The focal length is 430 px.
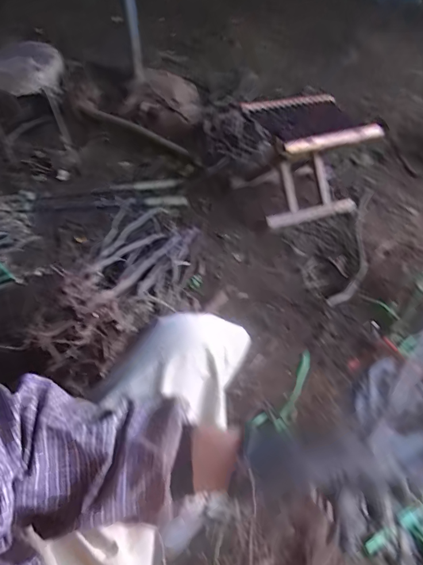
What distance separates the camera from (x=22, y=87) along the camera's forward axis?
148.1 cm

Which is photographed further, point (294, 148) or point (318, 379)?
point (294, 148)

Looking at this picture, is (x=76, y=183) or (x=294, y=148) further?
(x=76, y=183)

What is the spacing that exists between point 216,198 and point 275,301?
470 mm

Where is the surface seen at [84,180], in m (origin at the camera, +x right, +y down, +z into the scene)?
(-0.454, -0.363, 1.538)

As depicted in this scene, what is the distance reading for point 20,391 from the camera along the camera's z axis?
368 millimetres

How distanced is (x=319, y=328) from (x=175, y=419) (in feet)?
2.653

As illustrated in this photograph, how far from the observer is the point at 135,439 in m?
0.355

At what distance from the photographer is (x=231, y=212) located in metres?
1.476

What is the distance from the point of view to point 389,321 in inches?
42.88

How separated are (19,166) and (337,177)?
1.184m

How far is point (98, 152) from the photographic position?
1.636 metres

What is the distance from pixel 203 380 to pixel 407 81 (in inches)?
87.48

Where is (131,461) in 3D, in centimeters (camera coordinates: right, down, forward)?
(-6.4, 14.2, 34.3)

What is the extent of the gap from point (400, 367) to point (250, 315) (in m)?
0.397

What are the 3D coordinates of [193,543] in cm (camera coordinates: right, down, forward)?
(-3.4, 48.3, 79.5)

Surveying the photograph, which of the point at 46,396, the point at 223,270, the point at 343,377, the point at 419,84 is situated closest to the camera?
the point at 46,396

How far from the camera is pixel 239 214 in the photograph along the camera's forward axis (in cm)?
148.0

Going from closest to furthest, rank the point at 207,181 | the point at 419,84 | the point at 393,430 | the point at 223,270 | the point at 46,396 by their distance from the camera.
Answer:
the point at 46,396 → the point at 393,430 → the point at 223,270 → the point at 207,181 → the point at 419,84

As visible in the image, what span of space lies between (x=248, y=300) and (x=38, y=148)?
1008 millimetres

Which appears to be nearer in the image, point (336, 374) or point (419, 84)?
point (336, 374)

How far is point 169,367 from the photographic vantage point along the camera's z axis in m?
0.513

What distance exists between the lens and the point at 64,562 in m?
0.478
